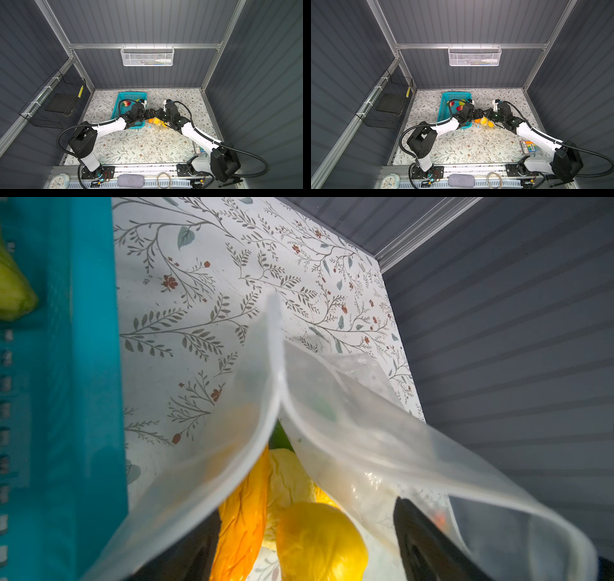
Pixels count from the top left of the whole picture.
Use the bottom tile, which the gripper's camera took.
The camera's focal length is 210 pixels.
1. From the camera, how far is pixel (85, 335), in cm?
8.3 cm
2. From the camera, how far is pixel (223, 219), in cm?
27.3 cm
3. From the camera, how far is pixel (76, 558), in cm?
6.9 cm
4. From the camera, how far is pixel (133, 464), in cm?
16.1 cm
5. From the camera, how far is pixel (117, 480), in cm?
8.0 cm
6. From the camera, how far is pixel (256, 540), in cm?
13.1 cm
